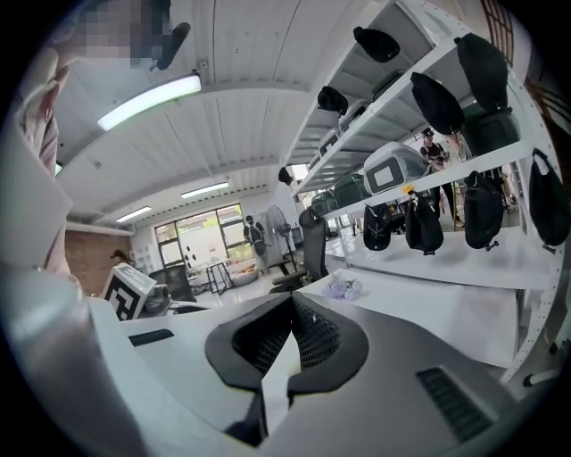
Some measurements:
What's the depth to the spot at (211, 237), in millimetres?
About 4152 millimetres.

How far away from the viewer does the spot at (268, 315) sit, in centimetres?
Around 7.9 centimetres.

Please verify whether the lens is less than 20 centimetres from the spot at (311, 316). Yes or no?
yes

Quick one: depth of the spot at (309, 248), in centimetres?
Looks like 125.8 centimetres.

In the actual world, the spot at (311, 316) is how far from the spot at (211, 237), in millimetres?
4884 millimetres

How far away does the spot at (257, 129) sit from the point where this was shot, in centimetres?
Its depth is about 211.9 centimetres.

